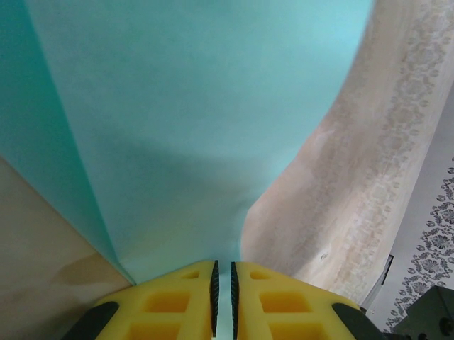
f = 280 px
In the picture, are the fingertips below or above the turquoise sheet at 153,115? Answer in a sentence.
In the picture, the fingertips are below the turquoise sheet at 153,115.
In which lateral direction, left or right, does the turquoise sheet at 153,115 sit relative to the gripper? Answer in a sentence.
In this image, the turquoise sheet at 153,115 sits on the gripper's left.
